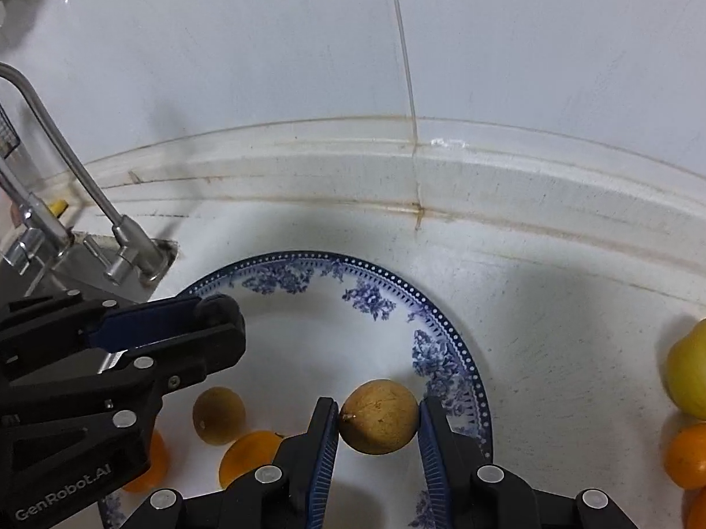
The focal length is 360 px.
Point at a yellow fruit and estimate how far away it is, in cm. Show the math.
Position in the image: (380, 415)
Endpoints: (378, 379), (378, 454)
Span in the image = 454 - 379 = 75 px
True span: about 2.4 cm
Distance from the camera = focal length * true span / span in the image = 360 * 2.4 / 75 = 11.5 cm
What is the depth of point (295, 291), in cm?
19.6
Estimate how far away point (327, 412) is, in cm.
10.8
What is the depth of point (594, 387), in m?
0.147
